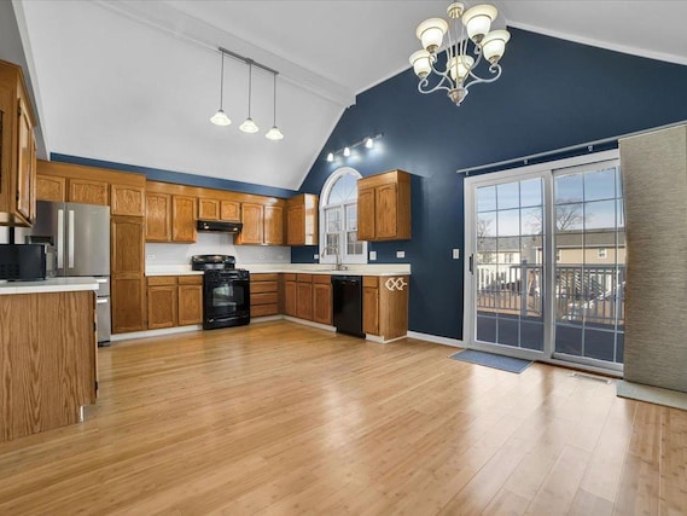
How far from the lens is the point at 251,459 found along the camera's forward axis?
181cm

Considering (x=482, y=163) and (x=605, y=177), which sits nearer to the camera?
(x=605, y=177)

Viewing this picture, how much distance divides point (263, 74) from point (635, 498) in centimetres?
556

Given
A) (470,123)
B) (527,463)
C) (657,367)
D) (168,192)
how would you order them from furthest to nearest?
1. (168,192)
2. (470,123)
3. (657,367)
4. (527,463)

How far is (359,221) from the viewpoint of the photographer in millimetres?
5128

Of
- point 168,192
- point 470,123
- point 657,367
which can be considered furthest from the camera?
point 168,192

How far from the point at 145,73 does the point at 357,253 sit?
3985mm

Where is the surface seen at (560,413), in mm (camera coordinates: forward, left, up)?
(2457, -1595, -1151)

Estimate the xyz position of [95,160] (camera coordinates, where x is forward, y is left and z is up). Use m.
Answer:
(4.66, 3.70, 1.46)

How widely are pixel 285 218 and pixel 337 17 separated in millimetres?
3720

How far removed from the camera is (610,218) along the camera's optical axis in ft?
11.2

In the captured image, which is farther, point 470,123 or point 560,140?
point 470,123

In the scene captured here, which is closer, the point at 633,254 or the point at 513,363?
the point at 633,254

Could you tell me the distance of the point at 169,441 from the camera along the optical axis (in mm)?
1978

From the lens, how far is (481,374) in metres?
3.29

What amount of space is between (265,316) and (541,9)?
5.64 m

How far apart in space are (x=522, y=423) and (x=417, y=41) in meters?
4.52

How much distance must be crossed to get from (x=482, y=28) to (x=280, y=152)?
4.49m

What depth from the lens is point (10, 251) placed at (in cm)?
241

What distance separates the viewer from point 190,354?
3.83 meters

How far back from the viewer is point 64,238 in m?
3.97

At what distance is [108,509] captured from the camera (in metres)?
1.41

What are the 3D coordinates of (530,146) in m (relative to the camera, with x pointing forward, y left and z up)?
(3.74, -2.10, 1.25)
